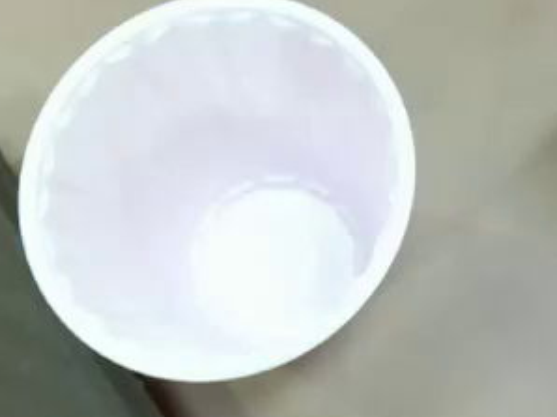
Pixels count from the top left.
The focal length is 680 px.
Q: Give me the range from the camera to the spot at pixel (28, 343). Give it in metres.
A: The camera is 0.258 metres from the spot at pixel (28, 343).
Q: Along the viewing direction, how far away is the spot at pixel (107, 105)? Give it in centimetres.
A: About 17.8 centimetres.
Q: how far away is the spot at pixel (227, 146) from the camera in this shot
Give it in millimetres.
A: The spot at pixel (227, 146) sits about 226 millimetres away.
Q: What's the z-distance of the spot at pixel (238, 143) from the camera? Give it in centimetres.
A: 22.5 centimetres, roughly.
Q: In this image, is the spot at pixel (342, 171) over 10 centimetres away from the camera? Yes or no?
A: yes
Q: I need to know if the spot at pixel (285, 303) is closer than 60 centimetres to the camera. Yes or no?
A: yes
